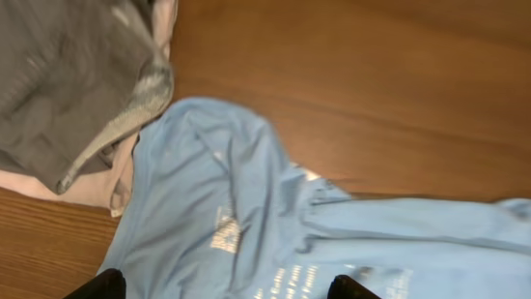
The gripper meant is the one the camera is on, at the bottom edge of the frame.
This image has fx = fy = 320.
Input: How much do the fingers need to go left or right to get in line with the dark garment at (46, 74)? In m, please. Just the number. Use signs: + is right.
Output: -0.200
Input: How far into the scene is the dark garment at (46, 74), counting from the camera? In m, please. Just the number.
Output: 0.342
